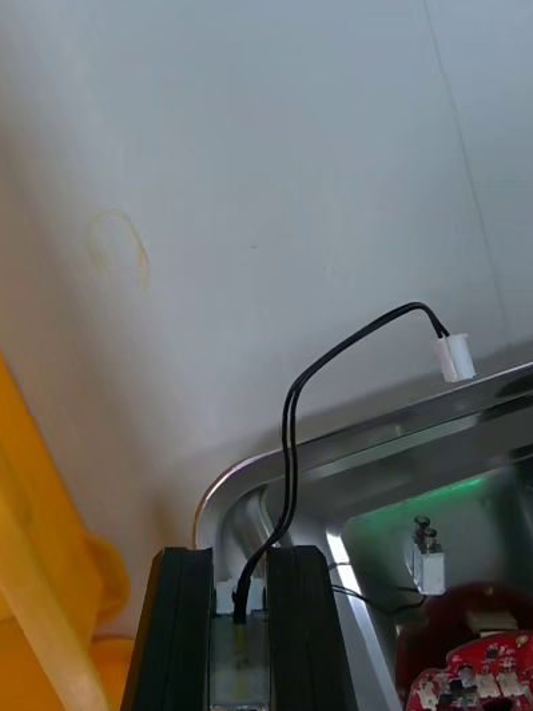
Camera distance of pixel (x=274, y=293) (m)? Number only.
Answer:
0.216
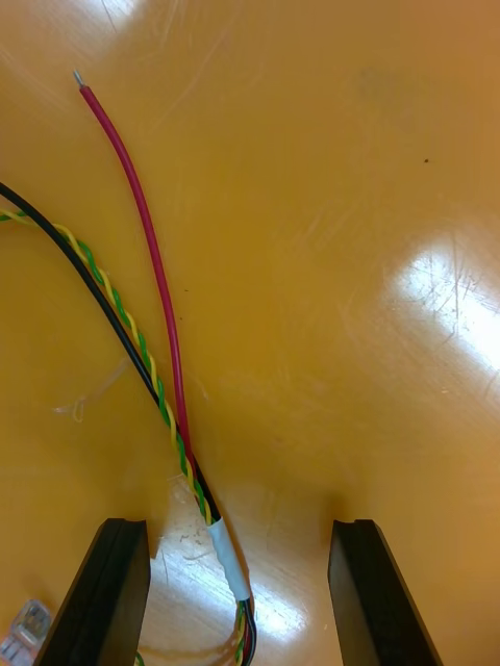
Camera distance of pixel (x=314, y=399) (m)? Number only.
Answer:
0.099
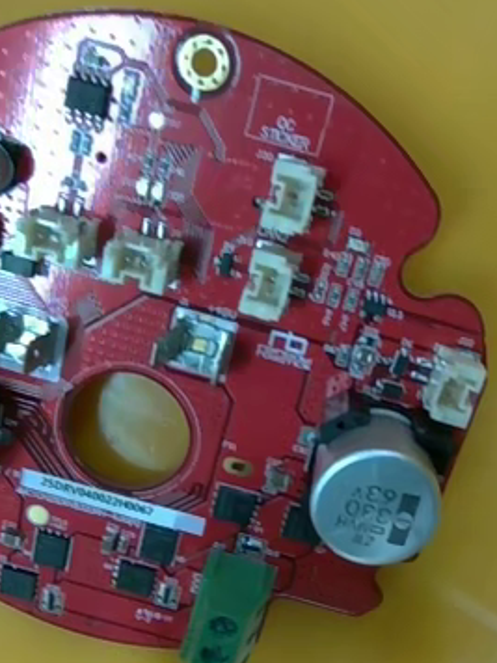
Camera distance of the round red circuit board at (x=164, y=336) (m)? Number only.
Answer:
0.099
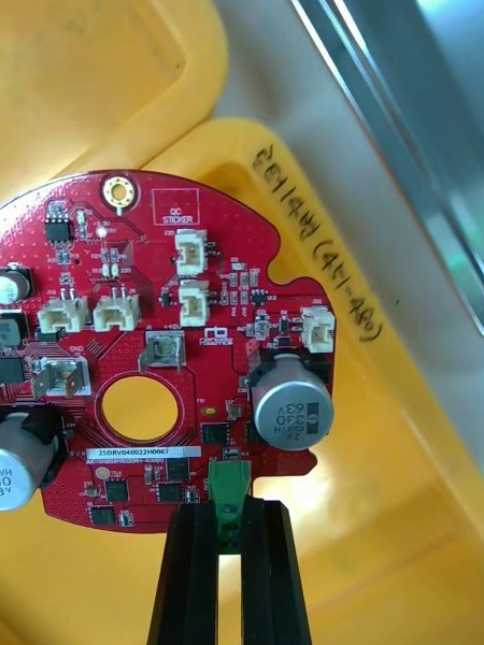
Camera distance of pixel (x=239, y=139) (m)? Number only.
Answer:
0.149
